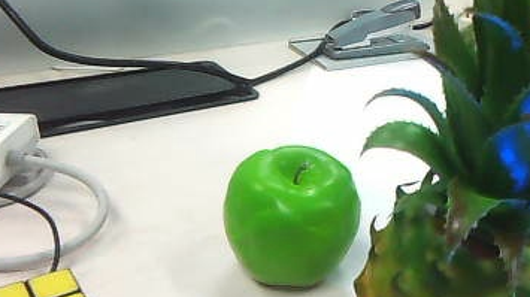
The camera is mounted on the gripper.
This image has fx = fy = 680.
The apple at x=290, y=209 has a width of 7.5 centimetres.
